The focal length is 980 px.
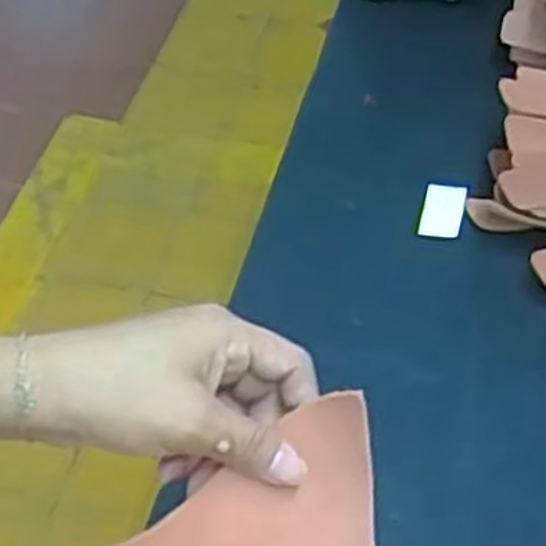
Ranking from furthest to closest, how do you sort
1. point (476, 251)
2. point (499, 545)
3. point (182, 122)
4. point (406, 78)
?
point (182, 122) > point (406, 78) > point (476, 251) > point (499, 545)

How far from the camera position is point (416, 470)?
629mm

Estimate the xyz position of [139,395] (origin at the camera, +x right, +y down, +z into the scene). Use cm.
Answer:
(-5.1, 4.7, 38.0)

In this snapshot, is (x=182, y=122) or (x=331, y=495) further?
(x=182, y=122)

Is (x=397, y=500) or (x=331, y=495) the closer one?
(x=331, y=495)

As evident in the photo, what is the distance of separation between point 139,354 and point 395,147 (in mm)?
463

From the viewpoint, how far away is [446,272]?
0.727 meters

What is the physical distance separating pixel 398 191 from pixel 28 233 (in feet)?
4.089

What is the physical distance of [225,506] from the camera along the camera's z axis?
41.7 centimetres

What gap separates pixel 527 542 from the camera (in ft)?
1.937

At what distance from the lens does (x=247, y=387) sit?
1.433 ft

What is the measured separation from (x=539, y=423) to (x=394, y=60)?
1.230 feet

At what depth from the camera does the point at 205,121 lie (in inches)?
77.13

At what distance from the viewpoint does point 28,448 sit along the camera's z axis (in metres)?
1.382

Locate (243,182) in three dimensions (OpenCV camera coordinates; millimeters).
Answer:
(-55, -172, 1890)

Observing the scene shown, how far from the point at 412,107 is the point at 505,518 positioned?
1.185ft

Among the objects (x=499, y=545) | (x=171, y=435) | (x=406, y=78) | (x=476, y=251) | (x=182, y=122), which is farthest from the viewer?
(x=182, y=122)

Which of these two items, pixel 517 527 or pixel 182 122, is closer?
pixel 517 527

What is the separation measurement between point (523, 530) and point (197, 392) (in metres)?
0.296

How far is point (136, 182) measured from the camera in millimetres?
1898

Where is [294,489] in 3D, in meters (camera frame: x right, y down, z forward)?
(0.009, 0.093, 0.418)

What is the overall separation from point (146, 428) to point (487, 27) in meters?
0.605

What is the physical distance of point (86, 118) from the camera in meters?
2.013
